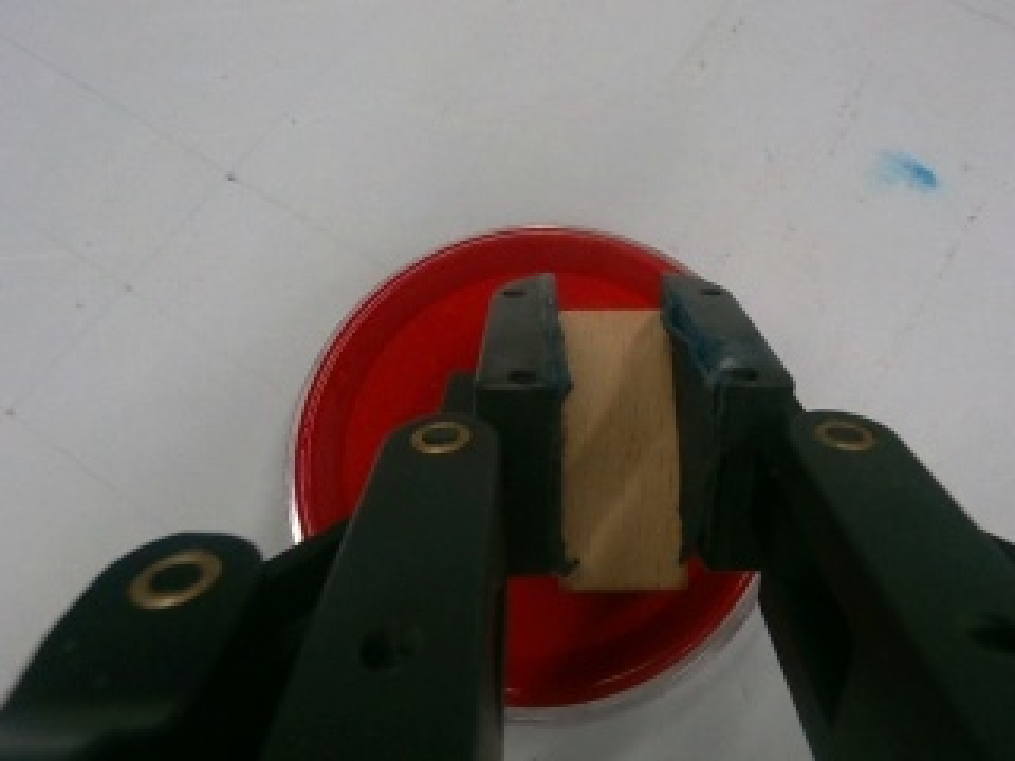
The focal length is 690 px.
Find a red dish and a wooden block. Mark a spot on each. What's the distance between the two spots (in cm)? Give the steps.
Red dish: pixel (591, 642), depth ≈ 10.0 cm
Wooden block: pixel (620, 448), depth ≈ 9.5 cm
Offset across the image ≈ 2.9 cm
Depth offset = 10.0 - 9.5 = 0.5 cm
Straight-line distance = sqrt(offset across the image^2 + depth offset^2) = sqrt(2.9^2 + 0.5^2) = 2.9 cm
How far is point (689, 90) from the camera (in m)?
0.15
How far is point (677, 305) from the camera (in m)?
0.10
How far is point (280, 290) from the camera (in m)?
0.13
